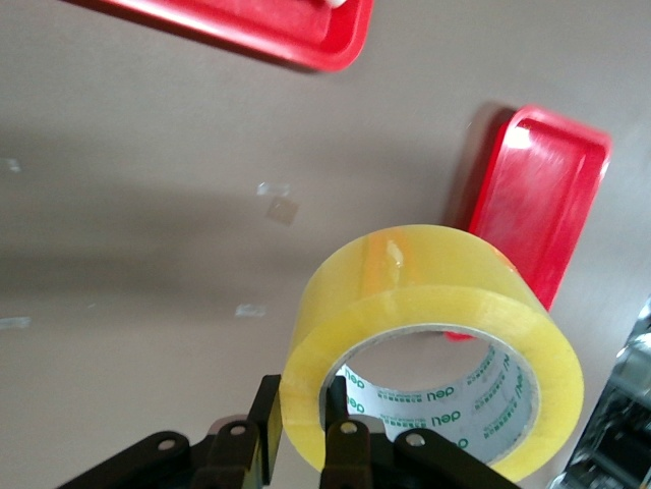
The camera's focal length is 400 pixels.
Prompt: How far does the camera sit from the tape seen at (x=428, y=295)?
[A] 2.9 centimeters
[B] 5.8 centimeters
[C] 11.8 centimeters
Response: [C] 11.8 centimeters

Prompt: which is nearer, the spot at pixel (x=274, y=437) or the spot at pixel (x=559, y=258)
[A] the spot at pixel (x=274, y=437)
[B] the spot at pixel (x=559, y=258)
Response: [A] the spot at pixel (x=274, y=437)

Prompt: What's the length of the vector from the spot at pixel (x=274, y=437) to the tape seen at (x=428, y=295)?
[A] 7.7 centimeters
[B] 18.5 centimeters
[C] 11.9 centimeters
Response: [A] 7.7 centimeters

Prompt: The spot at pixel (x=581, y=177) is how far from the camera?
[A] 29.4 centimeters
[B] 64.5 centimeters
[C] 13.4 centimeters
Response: [B] 64.5 centimeters

